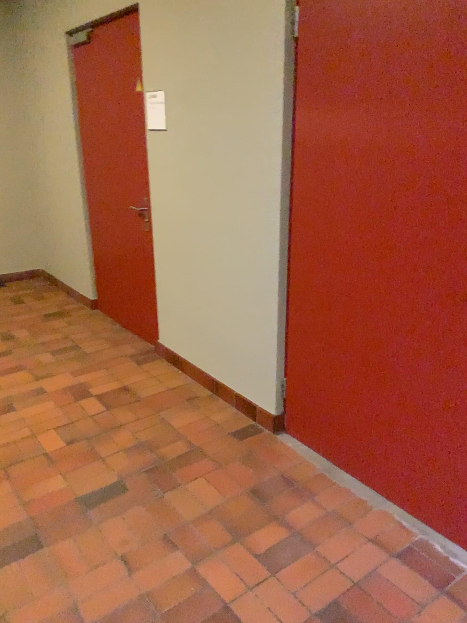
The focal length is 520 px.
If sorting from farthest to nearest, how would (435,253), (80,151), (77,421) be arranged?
(80,151)
(77,421)
(435,253)

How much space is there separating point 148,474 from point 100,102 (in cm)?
276

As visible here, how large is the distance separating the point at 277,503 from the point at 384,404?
0.62 m

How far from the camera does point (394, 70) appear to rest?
1.77 meters

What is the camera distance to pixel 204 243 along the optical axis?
2947mm

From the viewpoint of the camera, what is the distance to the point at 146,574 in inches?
72.2

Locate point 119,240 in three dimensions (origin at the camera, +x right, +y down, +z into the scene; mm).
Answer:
(-866, -487, 3947)

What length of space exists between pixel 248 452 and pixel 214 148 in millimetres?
1559

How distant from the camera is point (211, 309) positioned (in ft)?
9.90

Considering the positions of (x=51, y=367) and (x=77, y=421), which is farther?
(x=51, y=367)

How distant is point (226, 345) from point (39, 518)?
1.31 metres

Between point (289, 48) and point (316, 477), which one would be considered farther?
point (316, 477)

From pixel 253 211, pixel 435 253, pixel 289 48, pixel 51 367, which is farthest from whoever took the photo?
pixel 51 367

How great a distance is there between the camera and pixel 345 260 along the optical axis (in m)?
2.14

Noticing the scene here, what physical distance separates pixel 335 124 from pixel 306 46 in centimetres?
34

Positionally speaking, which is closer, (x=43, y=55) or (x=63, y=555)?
(x=63, y=555)

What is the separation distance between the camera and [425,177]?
1755 mm

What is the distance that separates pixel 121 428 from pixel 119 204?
5.92ft

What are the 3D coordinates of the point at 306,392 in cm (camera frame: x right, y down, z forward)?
(36, 42, 251)

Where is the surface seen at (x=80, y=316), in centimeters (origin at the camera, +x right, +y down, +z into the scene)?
(-130, 10, 440)

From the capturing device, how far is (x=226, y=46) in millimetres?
2461

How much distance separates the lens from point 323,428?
245cm

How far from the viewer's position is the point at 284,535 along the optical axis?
79.0 inches
